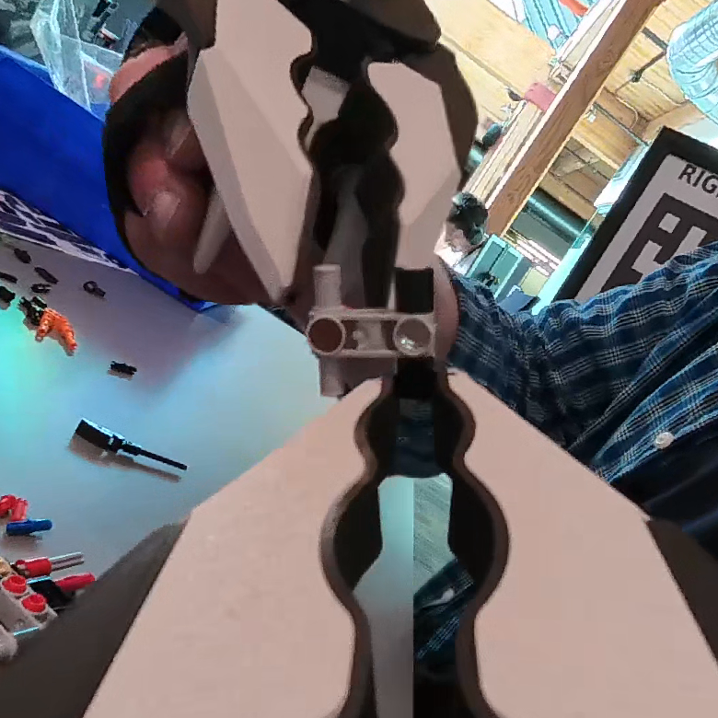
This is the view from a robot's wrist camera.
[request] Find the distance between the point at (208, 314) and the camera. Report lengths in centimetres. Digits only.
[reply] 75.1
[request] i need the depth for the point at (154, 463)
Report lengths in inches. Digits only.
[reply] 15.7
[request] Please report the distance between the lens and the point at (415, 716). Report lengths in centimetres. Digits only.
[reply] 32.7
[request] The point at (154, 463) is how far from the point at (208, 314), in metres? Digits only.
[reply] 0.366
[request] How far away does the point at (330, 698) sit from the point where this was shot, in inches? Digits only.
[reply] 2.7
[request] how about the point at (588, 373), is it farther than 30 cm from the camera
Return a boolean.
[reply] true
